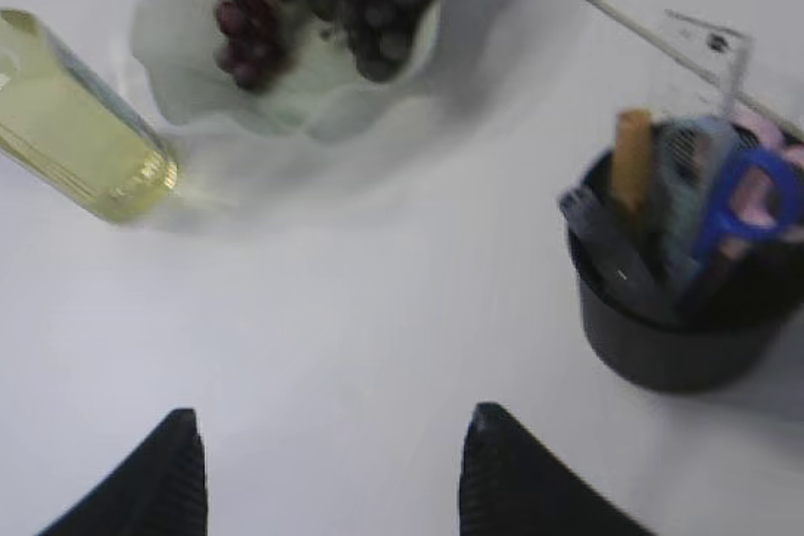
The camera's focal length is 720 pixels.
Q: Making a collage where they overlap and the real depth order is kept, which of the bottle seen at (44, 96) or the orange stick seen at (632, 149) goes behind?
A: the bottle
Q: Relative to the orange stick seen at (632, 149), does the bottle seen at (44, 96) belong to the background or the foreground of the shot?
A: the background
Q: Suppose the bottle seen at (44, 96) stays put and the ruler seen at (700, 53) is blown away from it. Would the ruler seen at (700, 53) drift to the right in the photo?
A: yes
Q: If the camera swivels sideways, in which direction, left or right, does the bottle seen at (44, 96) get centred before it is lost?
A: left
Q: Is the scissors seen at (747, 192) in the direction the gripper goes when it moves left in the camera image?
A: no
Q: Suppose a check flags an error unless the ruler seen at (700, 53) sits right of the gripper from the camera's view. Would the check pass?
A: yes
